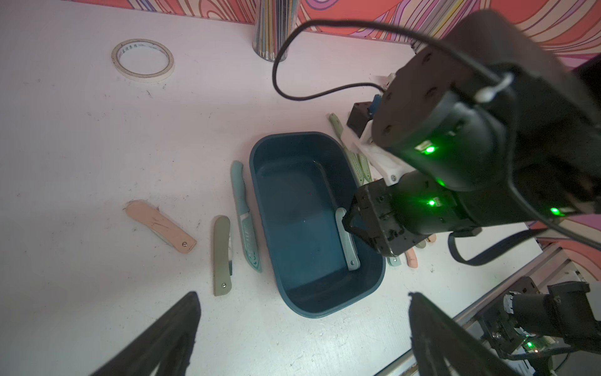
The depth of pixel (341, 243) is 34.8 cm.
Pixel (444, 28) sits 69.5 cm from the camera.
Looking through the camera, pixel (227, 296) is about 27.7 cm away.
Between pixel (242, 363) and pixel (74, 64), the one closer to the camera is pixel (242, 363).
The distance from the camera to pixel (69, 183) is 27.2 cm.
The estimated depth of pixel (157, 263) from the camera is 26.8 cm.
From pixel (74, 64) to pixel (69, 183) it is 20.1 cm.
